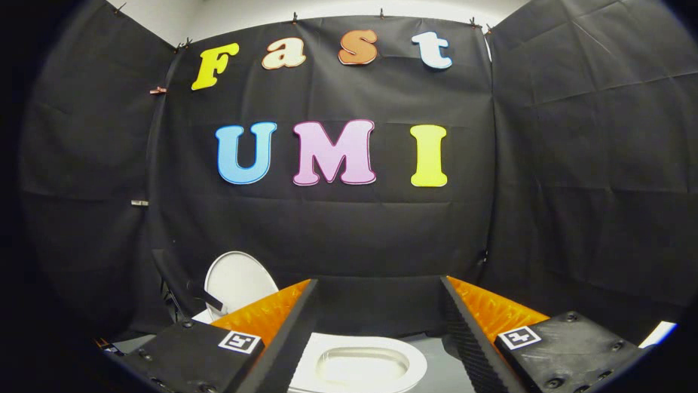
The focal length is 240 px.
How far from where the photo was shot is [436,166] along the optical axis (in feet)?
3.362

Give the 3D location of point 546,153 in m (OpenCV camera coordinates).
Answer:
(0.750, -0.170, 0.689)

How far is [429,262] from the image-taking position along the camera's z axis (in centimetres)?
106.7

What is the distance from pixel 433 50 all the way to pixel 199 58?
4.629ft

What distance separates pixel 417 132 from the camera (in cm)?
102.1

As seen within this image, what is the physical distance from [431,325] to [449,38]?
1.830m

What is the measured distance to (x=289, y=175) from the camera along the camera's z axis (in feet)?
3.570

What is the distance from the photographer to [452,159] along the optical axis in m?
1.013

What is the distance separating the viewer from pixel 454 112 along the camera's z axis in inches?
39.07

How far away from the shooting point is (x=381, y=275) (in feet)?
3.589

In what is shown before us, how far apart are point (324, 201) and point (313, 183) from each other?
105mm

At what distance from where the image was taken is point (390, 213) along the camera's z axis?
1.060 m

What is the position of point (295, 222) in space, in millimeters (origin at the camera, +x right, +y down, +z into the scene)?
(-251, 143, 1105)

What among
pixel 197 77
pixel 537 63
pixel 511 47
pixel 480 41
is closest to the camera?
pixel 537 63

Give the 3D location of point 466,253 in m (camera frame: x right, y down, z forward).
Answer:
(0.553, 0.329, 1.049)

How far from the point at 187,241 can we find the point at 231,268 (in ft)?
2.835

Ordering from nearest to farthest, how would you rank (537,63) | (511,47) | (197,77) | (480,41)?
(537,63)
(511,47)
(480,41)
(197,77)

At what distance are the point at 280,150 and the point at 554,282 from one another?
1.345 m

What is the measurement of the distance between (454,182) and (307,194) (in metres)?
0.670

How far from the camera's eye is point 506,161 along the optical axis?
92.4 cm

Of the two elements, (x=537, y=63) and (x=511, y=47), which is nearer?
(x=537, y=63)
